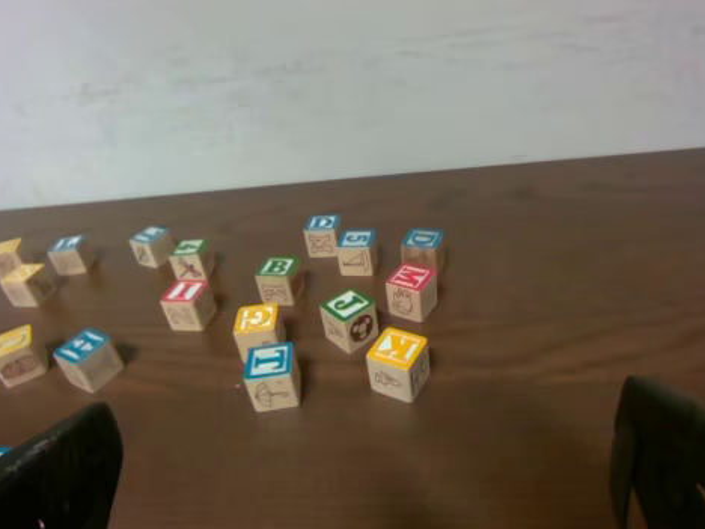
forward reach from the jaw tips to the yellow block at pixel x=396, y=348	18.3 cm
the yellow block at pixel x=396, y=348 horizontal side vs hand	Right
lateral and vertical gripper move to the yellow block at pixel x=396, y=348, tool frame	Right 2.6 cm / down 10.9 cm
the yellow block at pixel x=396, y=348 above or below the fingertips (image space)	Above
